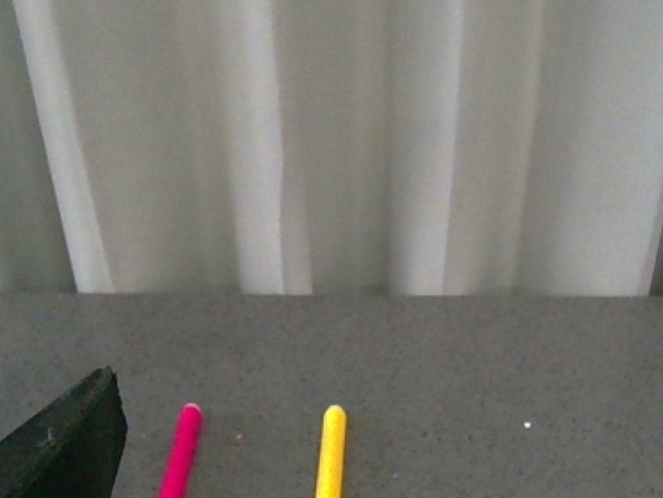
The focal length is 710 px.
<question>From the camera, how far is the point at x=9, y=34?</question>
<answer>Roughly 58.2 cm.</answer>
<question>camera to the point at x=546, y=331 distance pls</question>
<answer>Roughly 59.9 cm.</answer>
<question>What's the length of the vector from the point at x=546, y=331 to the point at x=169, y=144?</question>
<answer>Roughly 36.6 cm.</answer>
